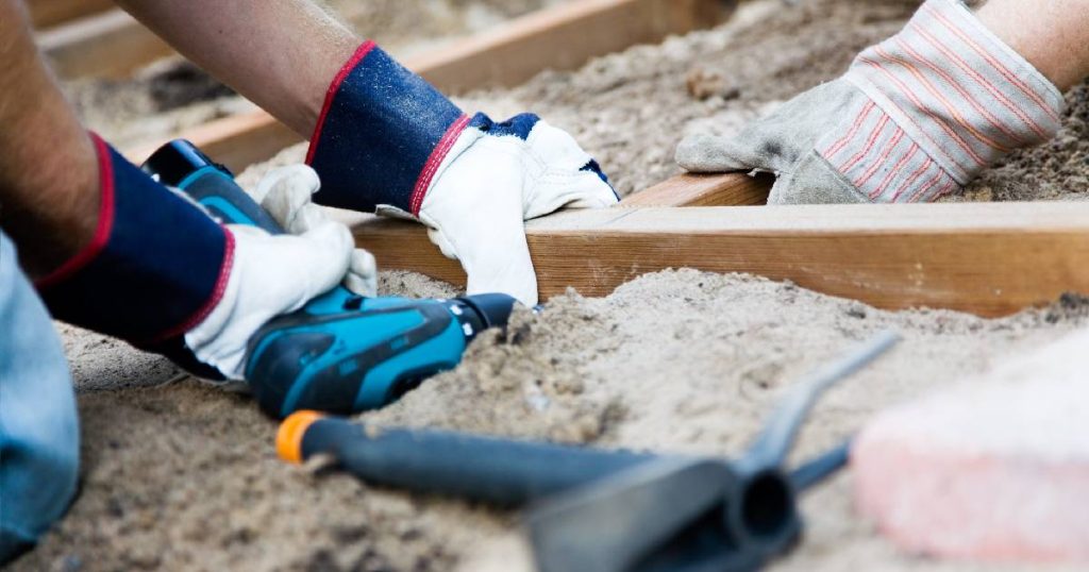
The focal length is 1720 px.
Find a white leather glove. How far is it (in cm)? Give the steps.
Position in the image: (505, 197)
Opposite edges: (451, 256), (564, 132)
Size in pixels = √((564 − 451)² + (256 − 132)²) = 168 px
True size ≈ 10.2 cm
Distance from the camera = focal length × true size / size in pixels = 1720 × 10.2 / 168 = 104.4 cm
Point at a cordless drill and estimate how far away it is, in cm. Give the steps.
Position in the image: (334, 322)
Opposite edges: (145, 169), (422, 379)
Size in pixels = √((422 − 145)² + (379 − 169)²) = 348 px
True size ≈ 18.2 cm
Distance from the camera = focal length × true size / size in pixels = 1720 × 18.2 / 348 = 90.0 cm
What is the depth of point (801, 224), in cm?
94.1
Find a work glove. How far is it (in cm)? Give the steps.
Position in the image: (194, 268)
Opposite edges: (37, 284), (351, 262)
Size in pixels = √((351 − 37)² + (284 − 262)²) = 315 px
True size ≈ 16.4 cm
Distance from the camera = focal length × true size / size in pixels = 1720 × 16.4 / 315 = 89.5 cm
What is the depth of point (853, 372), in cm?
81.4
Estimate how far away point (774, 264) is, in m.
0.952
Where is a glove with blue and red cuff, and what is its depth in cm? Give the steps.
Position in the image: (449, 168)
Opposite edges: (322, 112), (615, 203)
Size in pixels = √((615 − 322)² + (203 − 112)²) = 307 px
True size ≈ 18.7 cm
Distance from the camera = focal length × true size / size in pixels = 1720 × 18.7 / 307 = 104.8 cm
